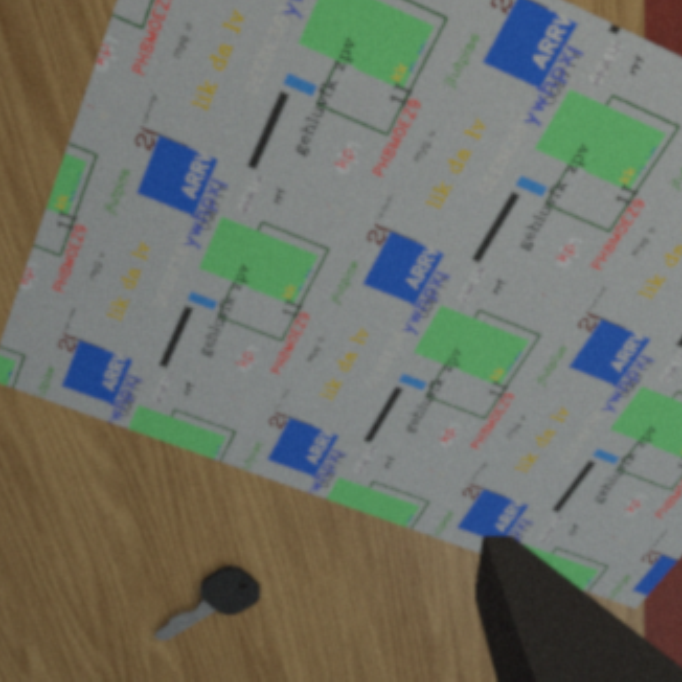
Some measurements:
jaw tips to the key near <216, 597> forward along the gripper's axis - 19 cm
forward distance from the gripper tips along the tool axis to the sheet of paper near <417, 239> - 19 cm
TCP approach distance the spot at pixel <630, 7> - 19 cm
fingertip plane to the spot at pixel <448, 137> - 19 cm
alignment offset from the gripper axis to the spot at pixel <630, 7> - Right by 12 cm / up by 5 cm
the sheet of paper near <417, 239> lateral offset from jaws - Right by 6 cm
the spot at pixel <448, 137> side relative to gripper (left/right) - Right
